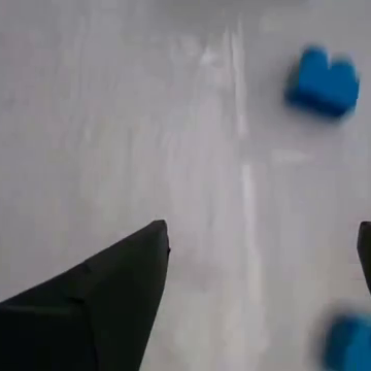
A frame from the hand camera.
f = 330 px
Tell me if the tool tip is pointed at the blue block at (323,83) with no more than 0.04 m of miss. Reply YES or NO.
NO
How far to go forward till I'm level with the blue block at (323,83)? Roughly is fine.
Around 0.24 m forward.
